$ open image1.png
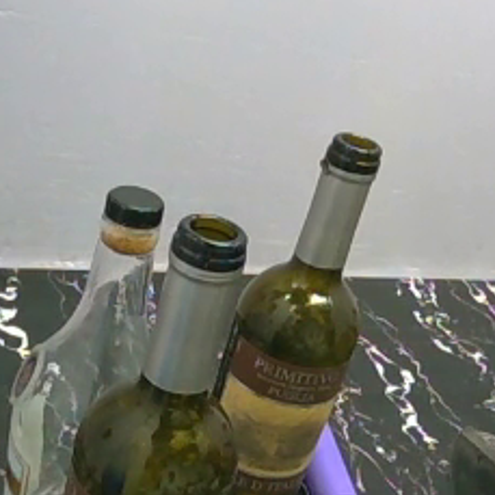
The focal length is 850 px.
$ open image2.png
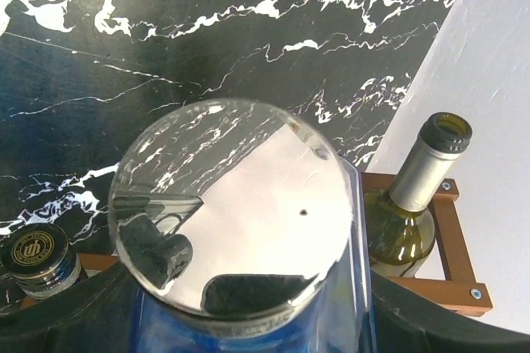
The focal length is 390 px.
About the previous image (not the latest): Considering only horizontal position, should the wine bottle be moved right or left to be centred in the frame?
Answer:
right
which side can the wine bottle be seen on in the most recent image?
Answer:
right
